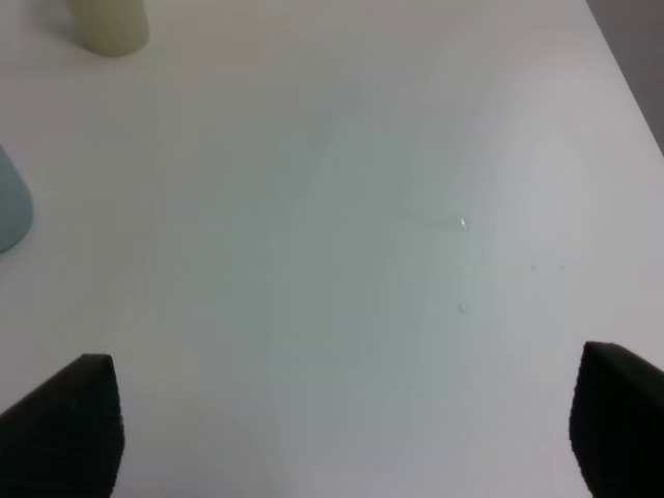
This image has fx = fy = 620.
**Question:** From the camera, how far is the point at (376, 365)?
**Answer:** 0.366 m

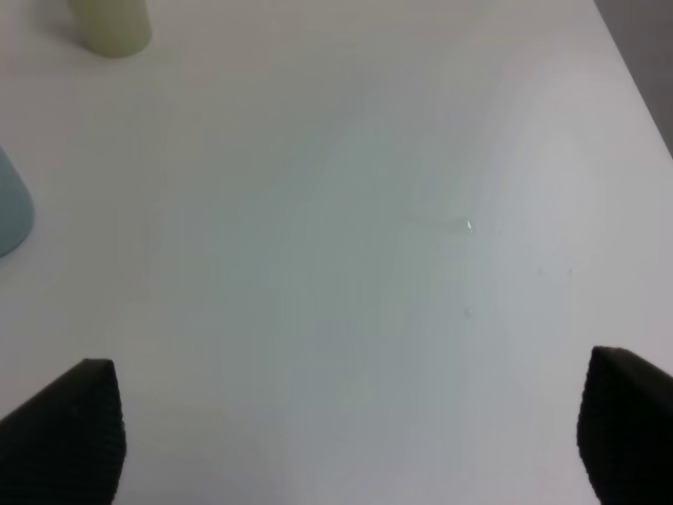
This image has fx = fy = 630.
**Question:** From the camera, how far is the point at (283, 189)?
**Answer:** 0.451 m

